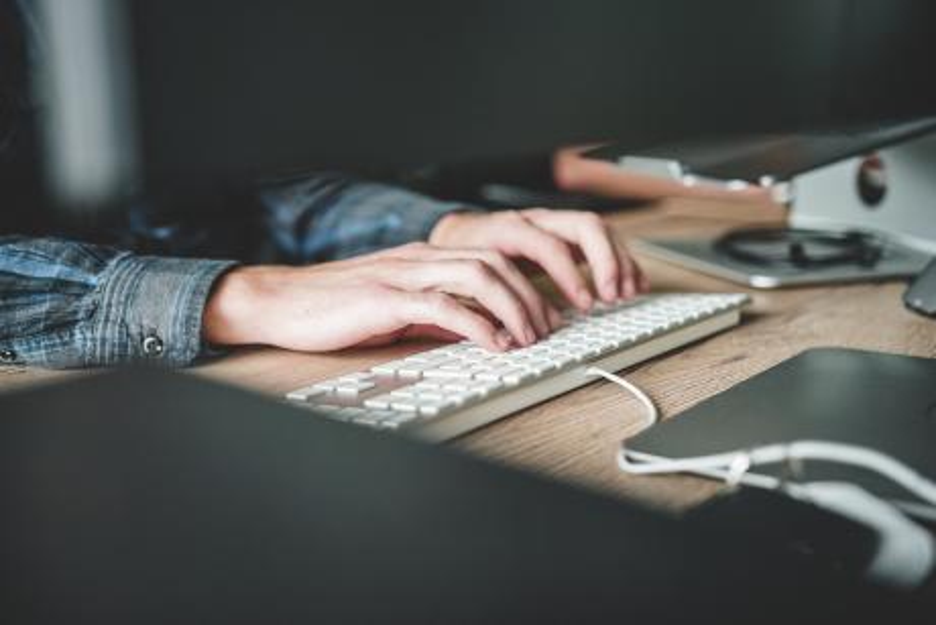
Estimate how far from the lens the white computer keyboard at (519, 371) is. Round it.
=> 28 in
